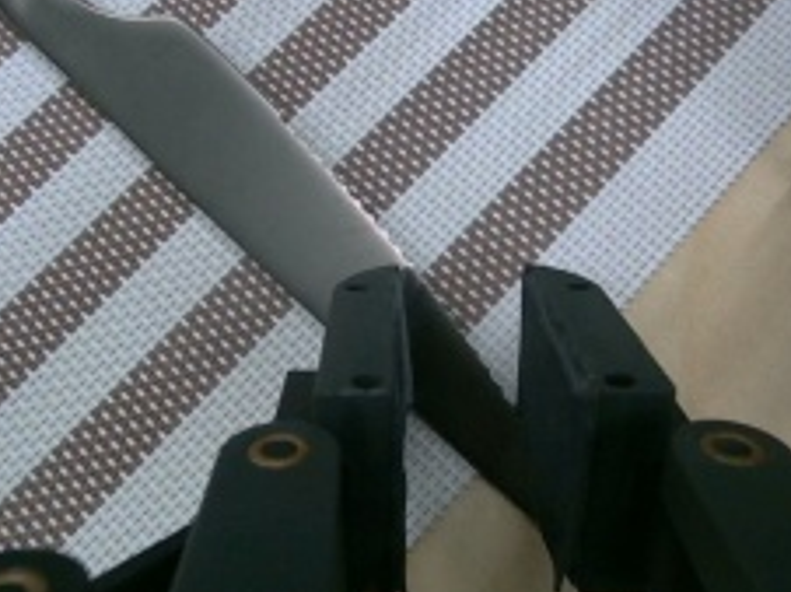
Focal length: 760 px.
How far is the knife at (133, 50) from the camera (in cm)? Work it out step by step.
Real size ≈ 1.8 cm
Edge pixels: (89, 97), (164, 19)
Apparent size = sqrt((164 - 89)^2 + (97 - 19)^2) = 108 px
Distance from the camera = focal length * real size / apparent size = 760 * 1.8 / 108 = 12.7 cm
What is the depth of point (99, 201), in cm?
12.4
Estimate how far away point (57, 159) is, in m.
0.13
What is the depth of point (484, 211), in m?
0.12
